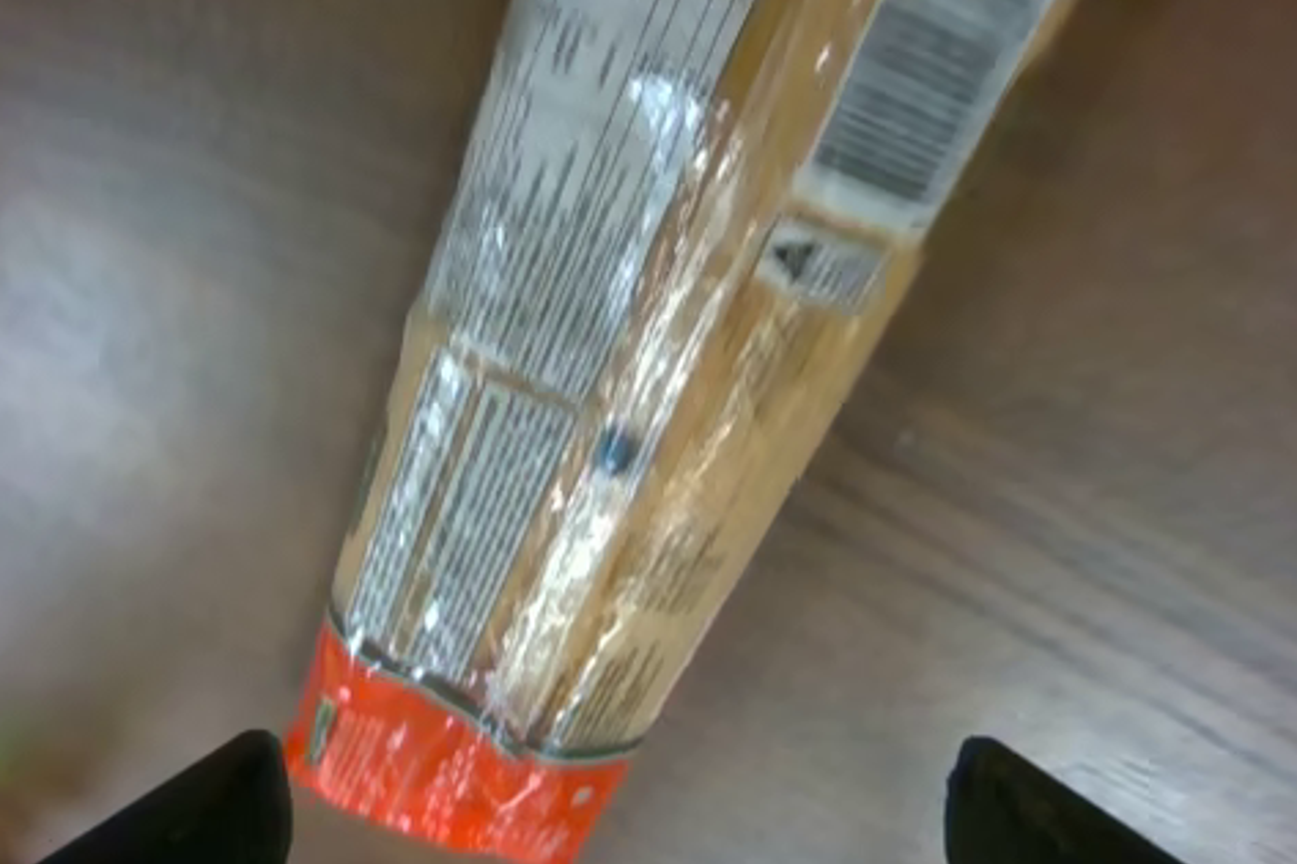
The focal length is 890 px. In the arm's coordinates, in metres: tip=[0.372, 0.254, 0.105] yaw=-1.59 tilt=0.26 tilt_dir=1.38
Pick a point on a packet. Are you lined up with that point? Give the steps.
Packet: at (623, 432)
Spot straight below the gripper: (733, 471)
Error right in the image ≈ -0.021 m
Error up in the image ≈ 0.008 m
Image right, in the arm's axes = (cos(yaw), sin(yaw)) = (cos(-1.59), sin(-1.59)) = (-0.019, -1.000)
Image up, in the arm's axes = (-sin(yaw), cos(yaw)) = (1.000, -0.019)
Move = error right * image right + error up * image up = -0.021 * (-0.019, -1.000) + 0.008 * (1.000, -0.019) = (0.008, 0.021) m
Target = tip + move = (0.372, 0.254) + (0.008, 0.021) = (0.380, 0.275) m
Length of the move = sqrt(0.008^2 + 0.021^2) = 0.022 m
Lined up (within 0.02 m)? 0.022 >= 0.02, so no
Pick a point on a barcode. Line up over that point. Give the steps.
Barcode: at (930, 78)
Spot straight below the gripper: (733, 471)
Error right in the image ≈ 0.029 m
Error up in the image ≈ 0.071 m
Image right, in the arm's axes = (cos(yaw), sin(yaw)) = (cos(-1.59), sin(-1.59)) = (-0.019, -1.000)
Image up, in the arm's axes = (-sin(yaw), cos(yaw)) = (1.000, -0.019)
Move = error right * image right + error up * image up = 0.029 * (-0.019, -1.000) + 0.071 * (1.000, -0.019) = (0.070, -0.030) m
Target = tip + move = (0.372, 0.254) + (0.070, -0.030) = (0.442, 0.224) m
Length of the move = sqrt(0.070^2 + (-0.030)^2) = 0.076 m
Lined up to begin with (within 0.02 m)? 0.076 >= 0.02, so no
